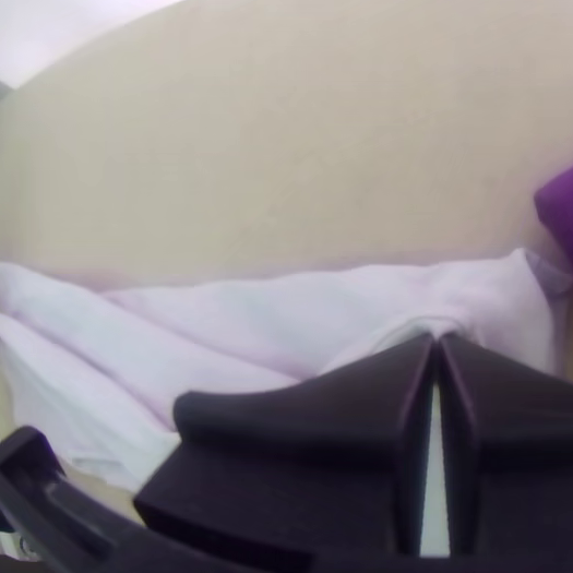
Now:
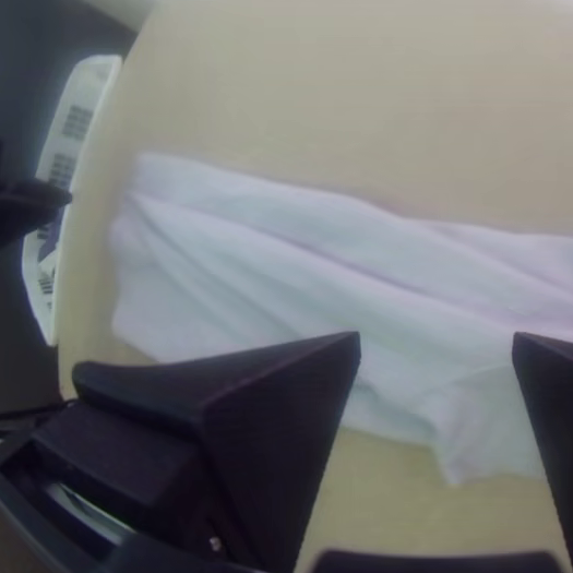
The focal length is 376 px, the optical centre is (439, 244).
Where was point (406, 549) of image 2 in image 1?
out of view
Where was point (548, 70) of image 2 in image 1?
[214, 81]
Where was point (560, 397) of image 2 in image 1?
on the gripper
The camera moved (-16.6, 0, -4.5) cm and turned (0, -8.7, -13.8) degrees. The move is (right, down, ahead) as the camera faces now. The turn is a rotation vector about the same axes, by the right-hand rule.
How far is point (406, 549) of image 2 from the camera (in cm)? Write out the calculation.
Same point in image 1: out of view, so can't triangulate
Estimated depth ≈ 24.4 cm
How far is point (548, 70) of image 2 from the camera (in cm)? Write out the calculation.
Same point in image 1: (214, 81)
Lens distortion: too large to triangulate
Estimated depth ≈ 25.2 cm
